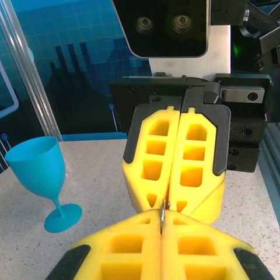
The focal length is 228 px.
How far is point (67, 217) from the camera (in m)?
0.457
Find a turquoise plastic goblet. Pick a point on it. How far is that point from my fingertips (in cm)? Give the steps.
Where the fingertips would meet: pixel (161, 223), depth ≈ 9.3 cm
Turquoise plastic goblet: pixel (43, 175), depth ≈ 37.0 cm
Ahead = object depth − fingertip depth = 37.0 − 9.3 = 27.7 cm
Right of the fingertips ≈ -19.1 cm
Down from the fingertips ≈ 2.5 cm
Distance = √(ahead² + right² + down²) = √(27.7² + (-19.1)² + 2.5²) = 33.7 cm
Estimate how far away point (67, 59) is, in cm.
71.7
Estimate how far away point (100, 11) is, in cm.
63.3
